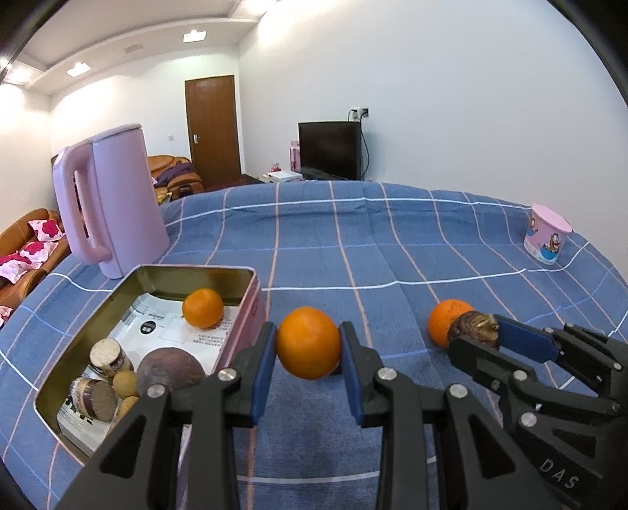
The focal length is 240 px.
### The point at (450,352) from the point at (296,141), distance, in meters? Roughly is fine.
Just about 2.33 m.

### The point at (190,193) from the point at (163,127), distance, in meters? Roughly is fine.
Just about 1.55 m.

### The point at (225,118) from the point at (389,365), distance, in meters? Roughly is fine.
Just about 4.42 m.

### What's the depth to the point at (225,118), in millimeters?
Somewhere near 3378 mm.

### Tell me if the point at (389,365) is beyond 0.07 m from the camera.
yes

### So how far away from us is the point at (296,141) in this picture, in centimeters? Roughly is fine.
Roughly 206 cm.

